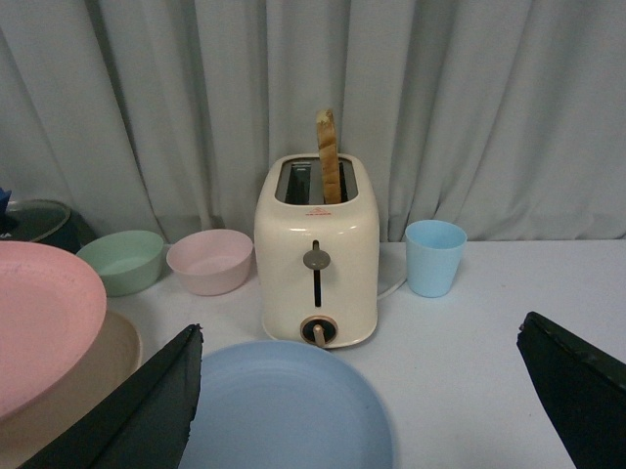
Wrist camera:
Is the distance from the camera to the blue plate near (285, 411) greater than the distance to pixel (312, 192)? No
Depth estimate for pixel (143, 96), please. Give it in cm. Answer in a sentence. Its depth is about 50.1 cm.
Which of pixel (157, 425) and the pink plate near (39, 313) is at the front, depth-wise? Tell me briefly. Pixel (157, 425), I think.
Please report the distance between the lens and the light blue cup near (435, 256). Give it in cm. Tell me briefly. Roughly 46.7 cm from the viewpoint.
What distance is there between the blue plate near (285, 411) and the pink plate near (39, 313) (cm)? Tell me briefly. Close to 24.9 cm.
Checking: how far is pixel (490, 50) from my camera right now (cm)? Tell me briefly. Roughly 44.5 cm from the viewpoint.
